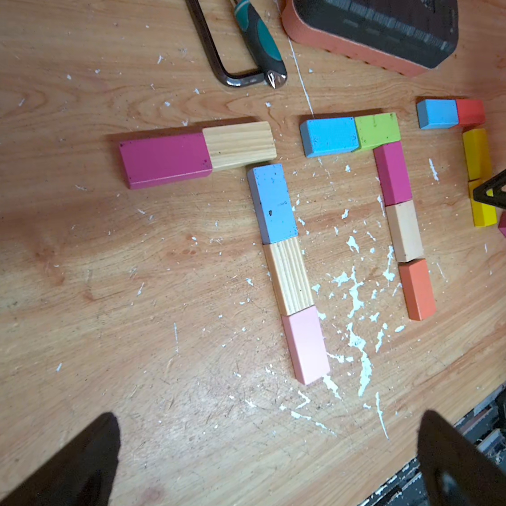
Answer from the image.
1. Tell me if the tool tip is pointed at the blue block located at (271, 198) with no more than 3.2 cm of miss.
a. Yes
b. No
a
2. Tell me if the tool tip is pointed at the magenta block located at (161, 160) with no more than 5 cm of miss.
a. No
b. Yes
a
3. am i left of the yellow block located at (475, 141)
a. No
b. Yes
b
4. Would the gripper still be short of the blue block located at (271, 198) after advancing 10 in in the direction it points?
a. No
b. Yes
a
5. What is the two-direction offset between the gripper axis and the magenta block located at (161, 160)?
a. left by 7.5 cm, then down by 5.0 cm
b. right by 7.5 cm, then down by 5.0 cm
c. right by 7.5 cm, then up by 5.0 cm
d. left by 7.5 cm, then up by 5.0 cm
d
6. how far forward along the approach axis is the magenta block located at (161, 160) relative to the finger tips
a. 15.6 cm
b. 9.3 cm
a
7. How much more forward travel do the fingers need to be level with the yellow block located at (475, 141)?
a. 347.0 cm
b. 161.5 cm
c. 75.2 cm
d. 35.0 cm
d
